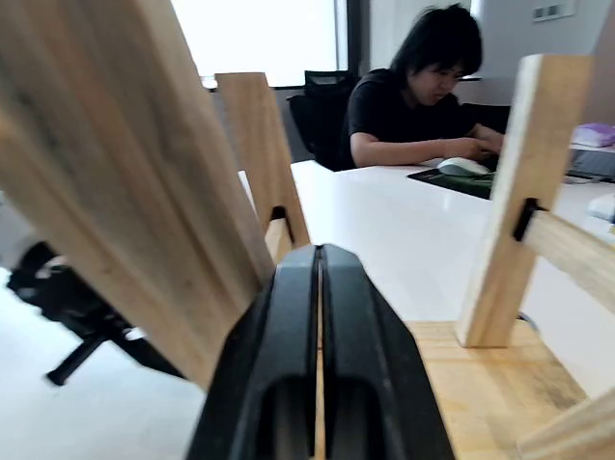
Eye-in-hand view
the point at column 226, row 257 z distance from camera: 3 inches
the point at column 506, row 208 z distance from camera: 7 inches
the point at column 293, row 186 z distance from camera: 7 inches
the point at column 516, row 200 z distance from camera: 7 inches
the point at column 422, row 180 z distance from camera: 30 inches
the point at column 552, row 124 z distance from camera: 6 inches
